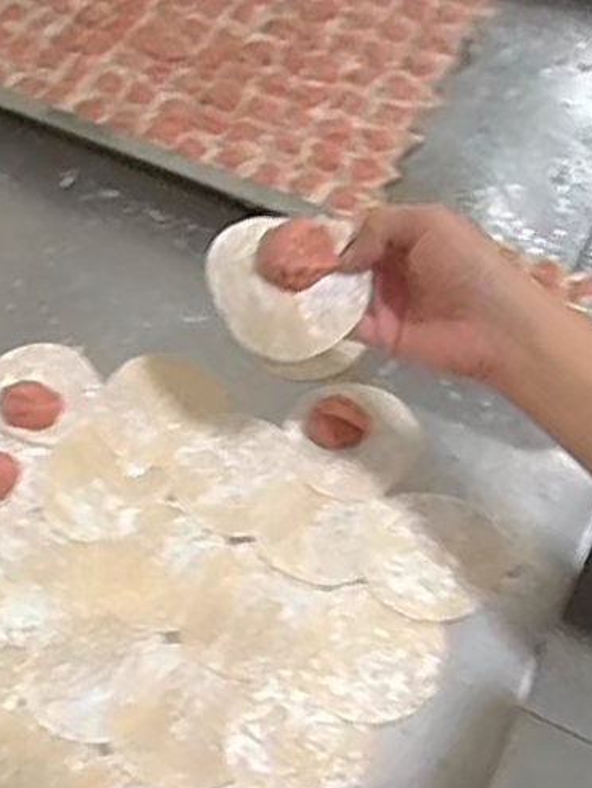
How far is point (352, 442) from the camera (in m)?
0.597
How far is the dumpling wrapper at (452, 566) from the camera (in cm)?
57.7
